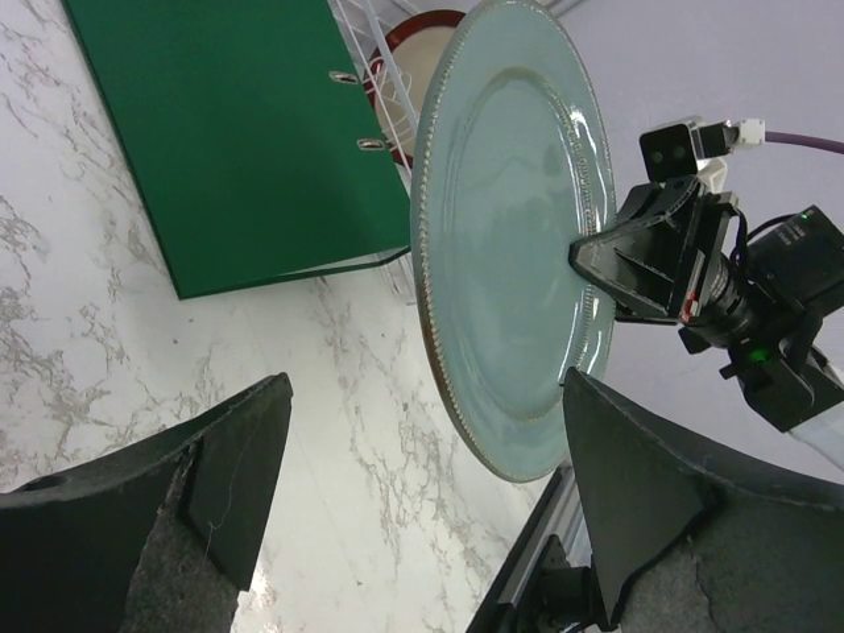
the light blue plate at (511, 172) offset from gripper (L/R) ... Right: 4.0 cm.
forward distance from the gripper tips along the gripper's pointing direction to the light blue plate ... 12.7 cm.
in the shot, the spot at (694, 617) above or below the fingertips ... Below.
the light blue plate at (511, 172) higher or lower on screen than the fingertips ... Higher.
